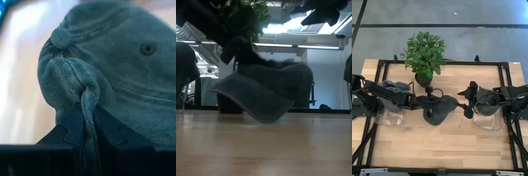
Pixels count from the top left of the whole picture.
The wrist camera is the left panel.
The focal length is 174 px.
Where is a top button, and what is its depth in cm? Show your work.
Location: (60, 36)
Edge pixels: (51, 33), (69, 42)
Span in pixels = √((69 − 51)² + (42 − 33)²) = 20 px
Real span ≈ 1.4 cm
Distance from the camera = focal length × real span ÷ span in pixels = 174 × 1.4 ÷ 20 = 12.2 cm
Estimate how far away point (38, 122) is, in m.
0.28
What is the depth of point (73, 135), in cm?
6.4
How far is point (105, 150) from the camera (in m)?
0.07
